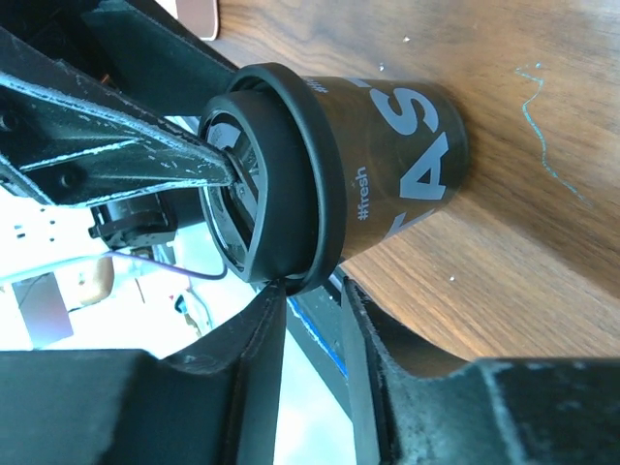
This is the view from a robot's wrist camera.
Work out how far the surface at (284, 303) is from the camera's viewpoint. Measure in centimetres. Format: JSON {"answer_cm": 12.4}
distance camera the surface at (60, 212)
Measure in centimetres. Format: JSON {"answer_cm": 39.1}
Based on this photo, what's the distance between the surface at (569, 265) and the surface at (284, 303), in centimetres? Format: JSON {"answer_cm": 11.8}
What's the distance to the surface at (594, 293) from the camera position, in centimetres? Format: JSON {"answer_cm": 14.9}
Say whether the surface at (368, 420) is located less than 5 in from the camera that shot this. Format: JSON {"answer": true}
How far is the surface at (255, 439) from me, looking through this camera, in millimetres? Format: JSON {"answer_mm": 74}
